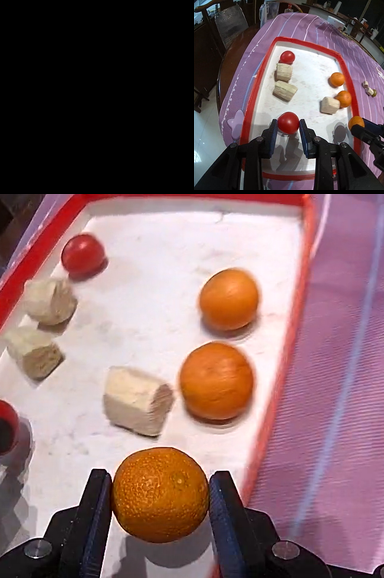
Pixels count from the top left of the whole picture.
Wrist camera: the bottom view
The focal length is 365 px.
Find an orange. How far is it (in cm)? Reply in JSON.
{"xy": [161, 493], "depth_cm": 10.9}
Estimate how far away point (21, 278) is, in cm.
26.0
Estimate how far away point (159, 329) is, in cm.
21.6
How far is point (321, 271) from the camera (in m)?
0.20
